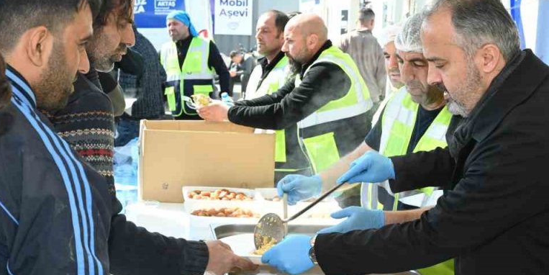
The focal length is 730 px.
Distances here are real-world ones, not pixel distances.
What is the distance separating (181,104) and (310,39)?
9.22 feet

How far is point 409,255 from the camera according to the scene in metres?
1.62

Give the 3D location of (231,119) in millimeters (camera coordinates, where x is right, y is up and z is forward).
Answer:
(-220, 89, 3740)

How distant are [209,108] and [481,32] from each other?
2.23 meters

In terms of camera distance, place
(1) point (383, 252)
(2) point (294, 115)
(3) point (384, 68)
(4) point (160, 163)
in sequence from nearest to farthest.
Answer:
(1) point (383, 252)
(4) point (160, 163)
(2) point (294, 115)
(3) point (384, 68)

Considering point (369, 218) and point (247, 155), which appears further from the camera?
point (247, 155)

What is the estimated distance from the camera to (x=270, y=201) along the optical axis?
2.97 meters

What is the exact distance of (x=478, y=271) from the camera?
5.27 feet

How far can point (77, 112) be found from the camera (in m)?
1.72

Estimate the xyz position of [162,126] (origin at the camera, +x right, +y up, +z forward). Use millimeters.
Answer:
(-535, 53, 3494)

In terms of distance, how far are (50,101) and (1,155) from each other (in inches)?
7.6

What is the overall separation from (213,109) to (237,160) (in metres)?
0.59

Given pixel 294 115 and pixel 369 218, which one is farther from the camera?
pixel 294 115

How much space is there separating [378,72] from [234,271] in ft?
15.3

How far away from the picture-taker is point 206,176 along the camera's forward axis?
10.5 feet

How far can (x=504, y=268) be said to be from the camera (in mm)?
1570

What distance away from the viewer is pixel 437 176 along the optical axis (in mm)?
2252

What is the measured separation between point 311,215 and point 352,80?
119 centimetres

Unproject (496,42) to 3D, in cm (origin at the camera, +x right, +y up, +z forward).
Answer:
(50, 21, 165)

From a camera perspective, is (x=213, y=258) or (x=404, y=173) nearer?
(x=213, y=258)

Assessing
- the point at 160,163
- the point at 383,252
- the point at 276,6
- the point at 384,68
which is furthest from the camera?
the point at 276,6

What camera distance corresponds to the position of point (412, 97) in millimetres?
2493

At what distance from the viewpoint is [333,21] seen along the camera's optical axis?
16.0 metres
